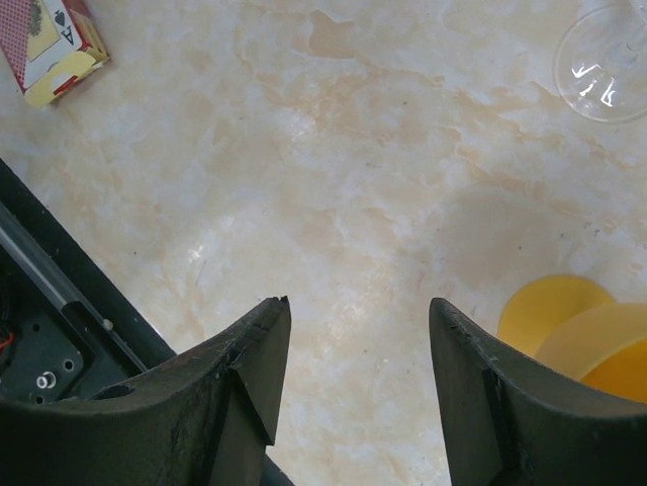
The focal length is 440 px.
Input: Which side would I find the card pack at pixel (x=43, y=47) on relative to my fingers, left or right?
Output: Left
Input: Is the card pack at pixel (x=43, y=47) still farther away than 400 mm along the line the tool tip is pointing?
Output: No
